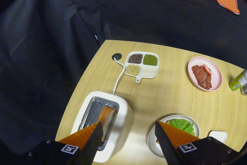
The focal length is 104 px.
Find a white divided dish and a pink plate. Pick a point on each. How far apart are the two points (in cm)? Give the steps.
White divided dish: pixel (148, 72), depth ≈ 47.0 cm
Pink plate: pixel (216, 77), depth ≈ 40.9 cm
Gap across the image ≈ 37.4 cm
Depth gap = 47.0 - 40.9 = 6.1 cm
Straight-line distance = √(gap across the image² + depth gap²) = √(37.4² + 6.1²) = 37.9 cm
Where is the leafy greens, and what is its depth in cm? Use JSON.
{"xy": [184, 126], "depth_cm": 31.4}
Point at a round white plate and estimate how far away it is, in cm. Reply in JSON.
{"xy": [153, 146], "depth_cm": 30.3}
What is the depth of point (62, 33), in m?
0.598
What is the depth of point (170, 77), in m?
0.462
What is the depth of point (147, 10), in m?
0.479
